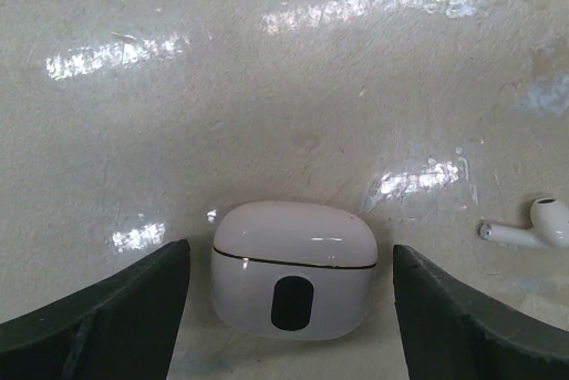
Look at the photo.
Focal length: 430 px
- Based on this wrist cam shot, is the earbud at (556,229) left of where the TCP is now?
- no
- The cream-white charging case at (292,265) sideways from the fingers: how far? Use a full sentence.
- The lateral offset of the cream-white charging case at (292,265) from the gripper fingertips is 0.002 m right.
